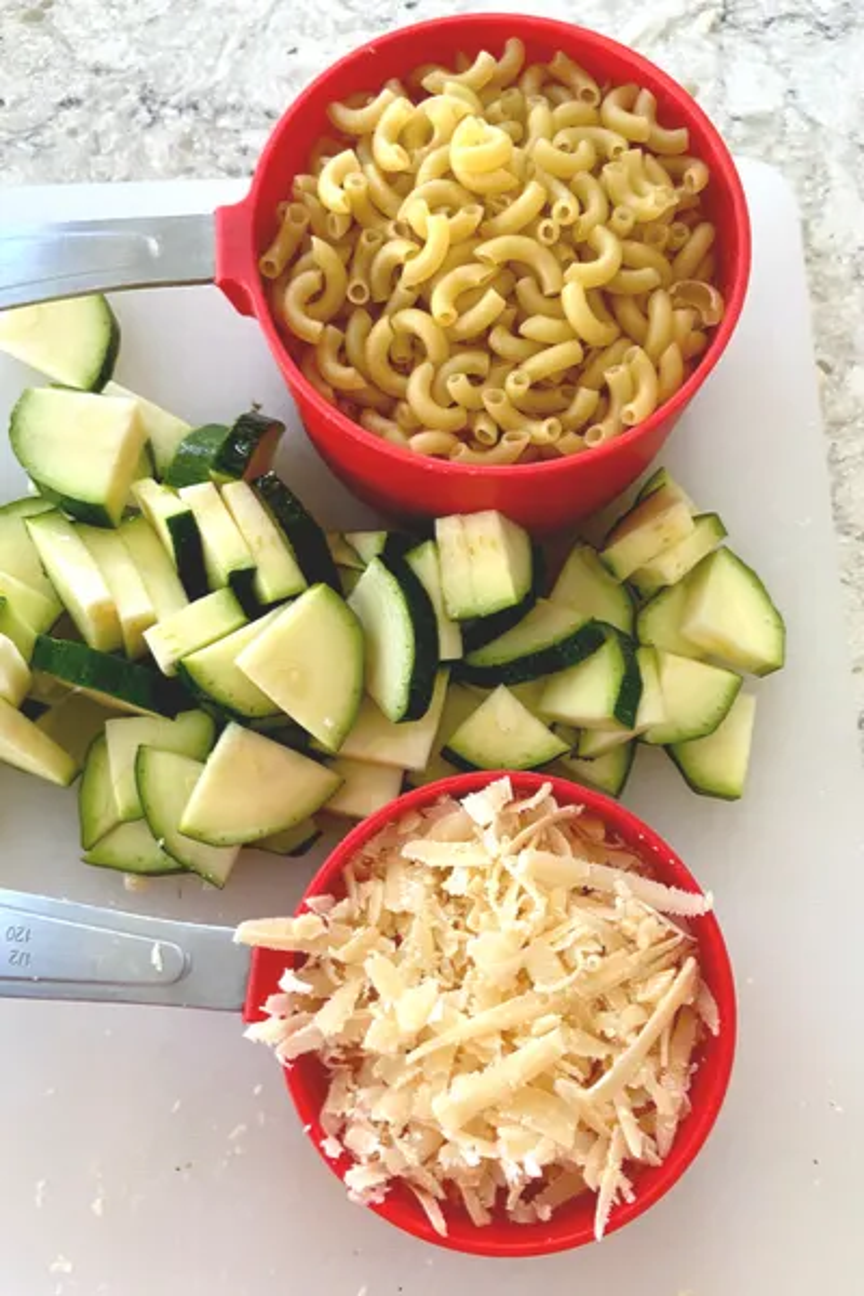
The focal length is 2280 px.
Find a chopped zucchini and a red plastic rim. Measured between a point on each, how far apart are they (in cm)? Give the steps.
Chopped zucchini: pixel (396, 638), depth: about 40.3 cm
Red plastic rim: pixel (476, 39), depth: about 41.5 cm
Difference across the image: about 11.0 cm
Depth difference = 41.5 - 40.3 = 1.2 cm
Straight-line distance = sqrt(difference across the image^2 + depth difference^2) = sqrt(11.0^2 + 1.2^2) = 11.1 cm
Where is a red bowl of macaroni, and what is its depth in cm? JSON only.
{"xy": [493, 266], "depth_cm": 40.3}
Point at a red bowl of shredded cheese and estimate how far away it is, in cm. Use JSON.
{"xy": [502, 1011], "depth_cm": 36.4}
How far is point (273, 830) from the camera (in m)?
0.405
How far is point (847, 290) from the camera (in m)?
0.455
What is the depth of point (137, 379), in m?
0.443
